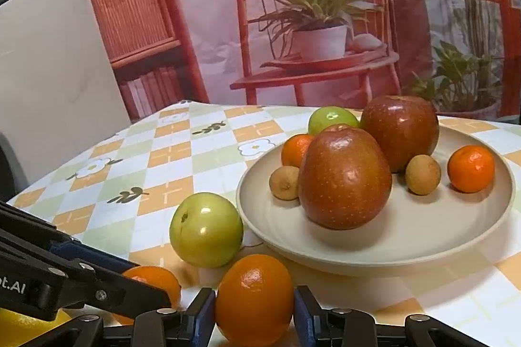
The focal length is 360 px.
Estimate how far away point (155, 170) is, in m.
0.392
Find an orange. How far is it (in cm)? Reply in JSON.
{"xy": [253, 305], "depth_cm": 13.6}
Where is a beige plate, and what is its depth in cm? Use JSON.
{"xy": [417, 232], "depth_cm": 20.5}
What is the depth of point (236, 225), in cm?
21.1
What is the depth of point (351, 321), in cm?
9.6
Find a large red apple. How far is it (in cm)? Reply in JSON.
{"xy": [346, 180], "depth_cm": 19.4}
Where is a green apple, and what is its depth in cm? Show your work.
Pixel: (205, 225)
Endpoints: (206, 192), (206, 267)
Size in pixels = 267 − 192 = 75 px
True size ≈ 4.5 cm
Depth = focal length × true size / size in pixels = 360 × 4.5 / 75 = 21.6 cm
